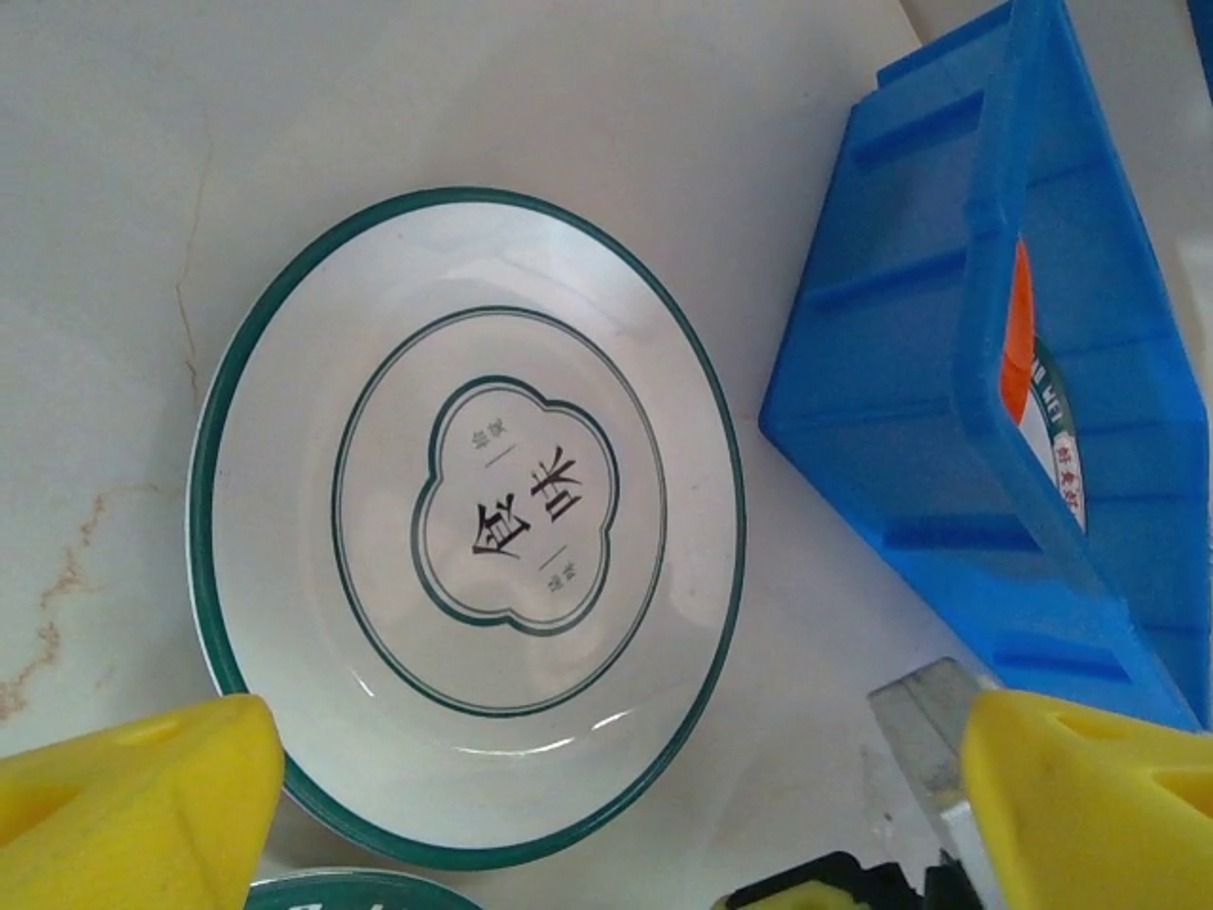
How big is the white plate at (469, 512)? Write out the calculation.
Real size ≈ 17.1 cm
Edge pixels: (466, 188), (466, 867)
Apparent size = 867 - 188 = 679 px
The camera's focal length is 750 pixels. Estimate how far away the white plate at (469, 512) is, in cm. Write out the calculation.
Depth = focal length * real size / apparent size = 750 * 17.1 / 679 = 18.9 cm
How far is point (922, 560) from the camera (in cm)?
35.5
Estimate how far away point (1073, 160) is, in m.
0.386
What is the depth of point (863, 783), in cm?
34.3
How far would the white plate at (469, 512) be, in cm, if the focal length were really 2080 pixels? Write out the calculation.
Depth = focal length * real size / apparent size = 2080 * 17.1 / 679 = 52.4 cm
